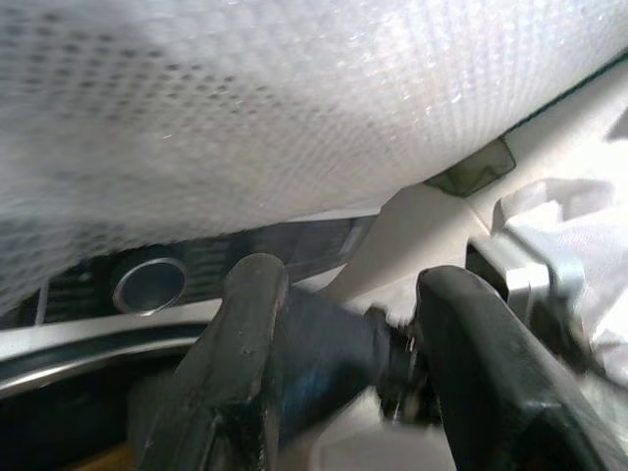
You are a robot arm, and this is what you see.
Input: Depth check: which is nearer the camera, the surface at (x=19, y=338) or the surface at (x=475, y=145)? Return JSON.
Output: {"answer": "surface at (x=19, y=338)"}
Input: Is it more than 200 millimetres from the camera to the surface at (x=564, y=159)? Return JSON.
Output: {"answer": true}
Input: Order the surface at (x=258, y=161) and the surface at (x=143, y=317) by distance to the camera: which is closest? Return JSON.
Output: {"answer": "surface at (x=258, y=161)"}
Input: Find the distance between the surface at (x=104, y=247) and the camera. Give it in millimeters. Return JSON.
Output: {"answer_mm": 212}
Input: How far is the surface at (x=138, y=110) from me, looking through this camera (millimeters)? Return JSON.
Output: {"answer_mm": 142}
